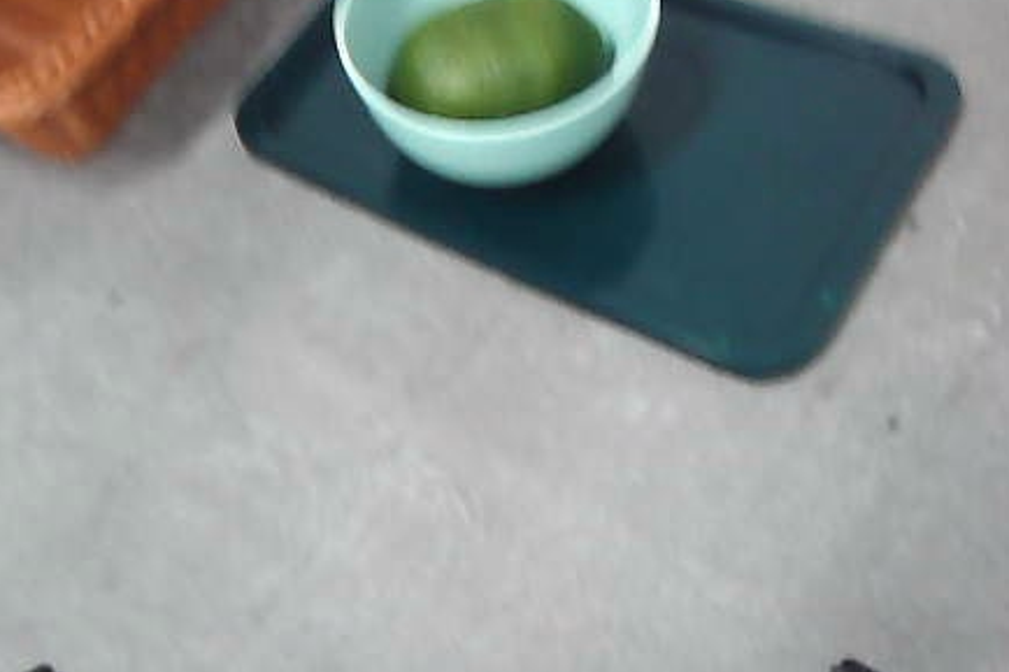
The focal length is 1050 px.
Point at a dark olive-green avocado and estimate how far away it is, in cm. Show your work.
Location: (503, 54)
Edge pixels: (389, 84), (599, 32)
Apparent size = √((599 − 389)² + (84 − 32)²) = 216 px
Actual size ≈ 8.1 cm
Distance = focal length × actual size ÷ apparent size = 1050 × 8.1 ÷ 216 = 39.4 cm
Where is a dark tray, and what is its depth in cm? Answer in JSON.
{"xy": [731, 217], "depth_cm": 40.4}
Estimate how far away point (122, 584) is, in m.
0.37
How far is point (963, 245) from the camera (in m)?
0.39
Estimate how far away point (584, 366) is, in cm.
38.7
